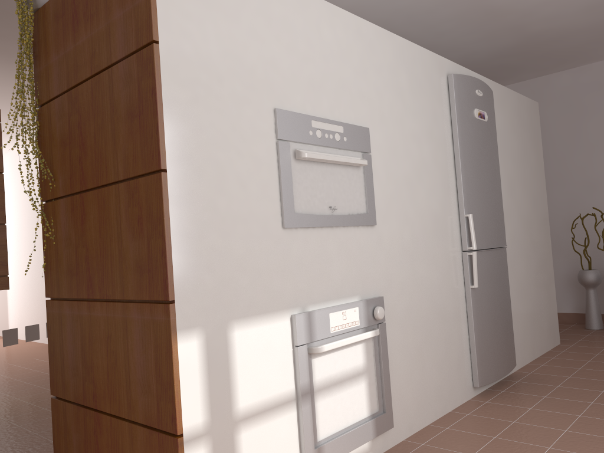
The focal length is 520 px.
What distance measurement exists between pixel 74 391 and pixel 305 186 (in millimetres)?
1196

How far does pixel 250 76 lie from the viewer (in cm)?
190

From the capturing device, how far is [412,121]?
2.76 meters

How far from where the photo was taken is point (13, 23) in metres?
3.35

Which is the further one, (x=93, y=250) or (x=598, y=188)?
(x=598, y=188)

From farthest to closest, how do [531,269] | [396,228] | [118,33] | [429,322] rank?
[531,269] > [429,322] > [396,228] > [118,33]

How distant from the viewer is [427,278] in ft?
9.00

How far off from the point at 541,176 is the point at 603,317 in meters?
1.72

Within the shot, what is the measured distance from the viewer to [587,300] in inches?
190

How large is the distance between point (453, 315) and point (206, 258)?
174cm

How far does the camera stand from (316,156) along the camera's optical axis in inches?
81.0

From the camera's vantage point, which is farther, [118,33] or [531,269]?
[531,269]

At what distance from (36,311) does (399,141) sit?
5622 millimetres

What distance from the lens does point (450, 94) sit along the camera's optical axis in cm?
309

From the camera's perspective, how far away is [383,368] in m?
2.34

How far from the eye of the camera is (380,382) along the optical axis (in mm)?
2335

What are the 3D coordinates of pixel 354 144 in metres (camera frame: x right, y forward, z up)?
(0.24, 2.33, 0.36)

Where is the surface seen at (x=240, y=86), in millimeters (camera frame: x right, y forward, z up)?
(-219, 1861, 498)

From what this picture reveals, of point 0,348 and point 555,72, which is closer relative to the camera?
point 555,72

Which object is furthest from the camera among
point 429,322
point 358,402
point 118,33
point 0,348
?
point 0,348

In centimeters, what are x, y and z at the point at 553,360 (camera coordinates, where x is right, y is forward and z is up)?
(180, 374, -96)

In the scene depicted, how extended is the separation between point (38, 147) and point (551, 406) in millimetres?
2780

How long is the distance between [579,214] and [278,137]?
4.21 m
